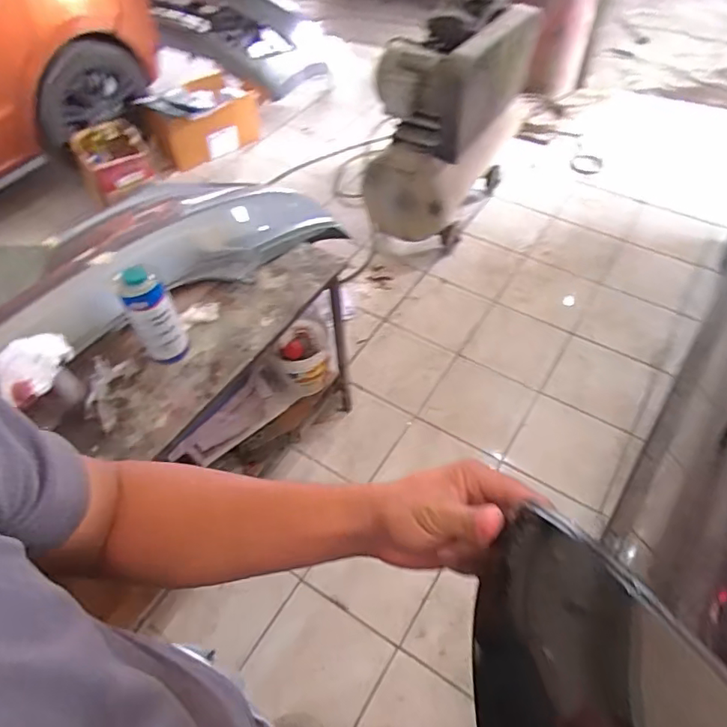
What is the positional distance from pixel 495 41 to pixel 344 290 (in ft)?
3.41

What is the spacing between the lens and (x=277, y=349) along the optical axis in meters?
1.66

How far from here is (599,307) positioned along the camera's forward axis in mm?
2071

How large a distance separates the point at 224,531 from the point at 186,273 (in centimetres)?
100.6

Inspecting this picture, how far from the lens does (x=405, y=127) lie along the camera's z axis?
2032 mm

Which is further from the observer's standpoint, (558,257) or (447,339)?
(558,257)

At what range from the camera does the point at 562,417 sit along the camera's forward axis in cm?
185.3

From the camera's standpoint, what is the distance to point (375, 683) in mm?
1338

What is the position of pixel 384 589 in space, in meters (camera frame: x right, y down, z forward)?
(0.056, 0.615, 1.468)

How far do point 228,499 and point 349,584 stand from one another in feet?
3.88

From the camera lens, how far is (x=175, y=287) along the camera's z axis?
1264 mm

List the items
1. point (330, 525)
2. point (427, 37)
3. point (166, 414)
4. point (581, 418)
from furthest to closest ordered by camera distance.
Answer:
1. point (427, 37)
2. point (581, 418)
3. point (166, 414)
4. point (330, 525)

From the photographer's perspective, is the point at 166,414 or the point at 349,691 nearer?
the point at 166,414

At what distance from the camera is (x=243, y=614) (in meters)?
1.46

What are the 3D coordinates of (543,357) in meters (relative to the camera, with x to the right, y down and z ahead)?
(0.652, -0.023, 1.951)

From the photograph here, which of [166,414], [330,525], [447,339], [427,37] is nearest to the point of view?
[330,525]

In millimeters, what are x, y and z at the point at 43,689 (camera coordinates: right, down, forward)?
(-144, 147, 243)

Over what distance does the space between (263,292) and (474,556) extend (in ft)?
3.34

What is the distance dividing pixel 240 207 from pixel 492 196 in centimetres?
163.9

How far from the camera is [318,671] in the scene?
4.490 ft

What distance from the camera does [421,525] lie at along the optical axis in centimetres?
35.7

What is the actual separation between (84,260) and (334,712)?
120.5cm

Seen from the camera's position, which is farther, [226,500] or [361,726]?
[361,726]
